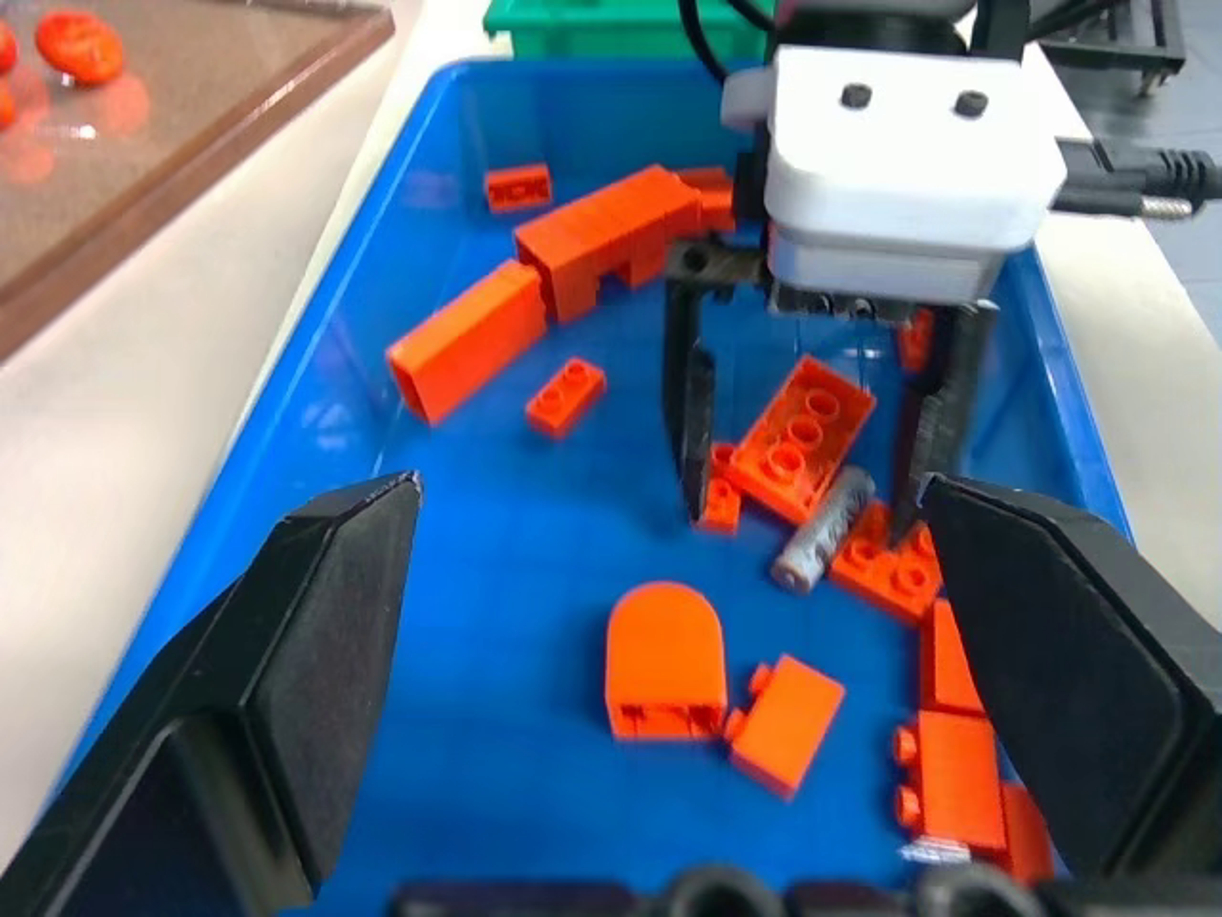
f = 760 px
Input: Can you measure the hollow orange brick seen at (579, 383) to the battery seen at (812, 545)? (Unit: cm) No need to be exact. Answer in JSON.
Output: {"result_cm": 10}
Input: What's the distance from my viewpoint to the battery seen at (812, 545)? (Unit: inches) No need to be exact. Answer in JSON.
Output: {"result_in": 9}
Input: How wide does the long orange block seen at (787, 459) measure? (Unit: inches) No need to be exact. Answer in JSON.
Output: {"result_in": 1}
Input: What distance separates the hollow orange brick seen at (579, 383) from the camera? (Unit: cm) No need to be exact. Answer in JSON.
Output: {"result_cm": 27}
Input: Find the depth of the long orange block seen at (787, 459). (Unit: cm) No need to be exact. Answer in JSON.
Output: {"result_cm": 23}
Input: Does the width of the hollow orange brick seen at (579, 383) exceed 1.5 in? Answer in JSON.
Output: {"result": false}
